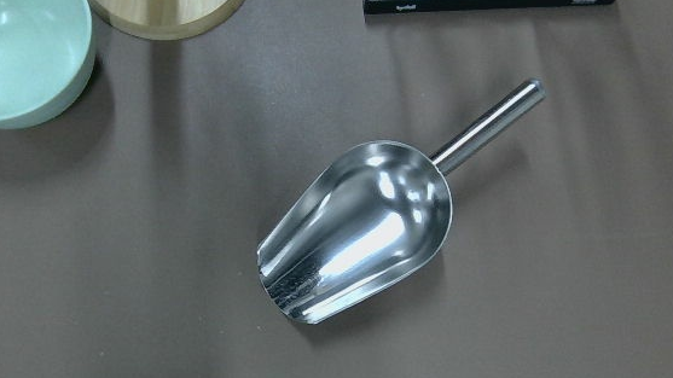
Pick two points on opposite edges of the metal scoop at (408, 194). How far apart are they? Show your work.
Actual size ≈ 8.7 cm
Edges: (373, 142), (441, 244)
Size in pixels = √((441 − 373)² + (244 − 142)²) = 123 px
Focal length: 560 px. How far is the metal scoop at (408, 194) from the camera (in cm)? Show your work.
Distance from the camera = focal length × actual size / size in pixels = 560 × 8.7 / 123 = 39.6 cm
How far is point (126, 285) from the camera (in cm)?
41.7
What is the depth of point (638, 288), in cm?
42.4
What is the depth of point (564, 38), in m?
0.461
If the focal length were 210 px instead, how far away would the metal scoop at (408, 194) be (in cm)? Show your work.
Distance from the camera = focal length × actual size / size in pixels = 210 × 8.7 / 123 = 14.9 cm
